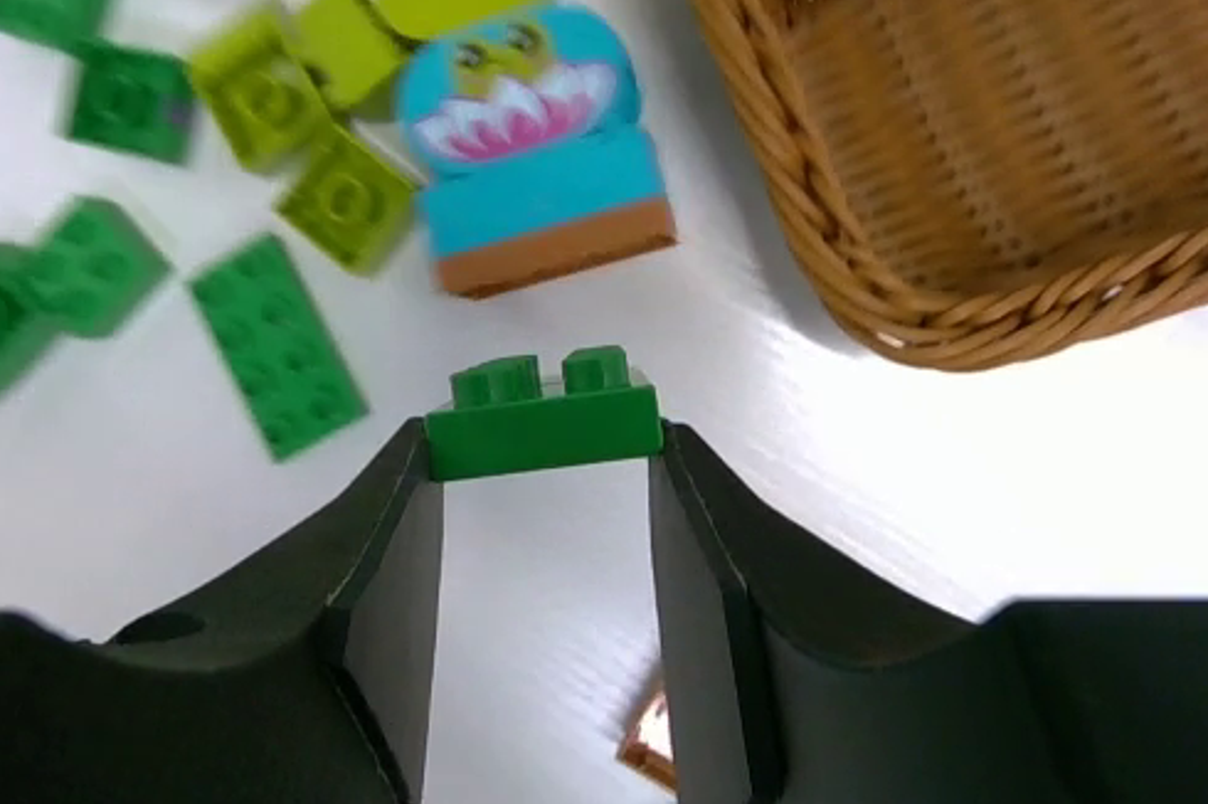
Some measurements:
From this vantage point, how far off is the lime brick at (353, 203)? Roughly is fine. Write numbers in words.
Twenty-eight centimetres
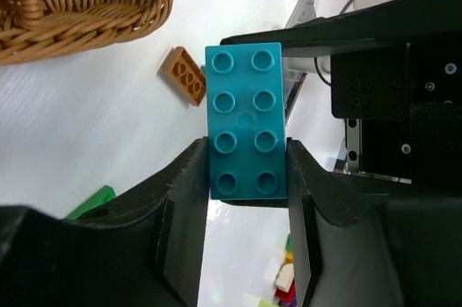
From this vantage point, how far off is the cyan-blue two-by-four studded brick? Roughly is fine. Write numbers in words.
Fourteen centimetres
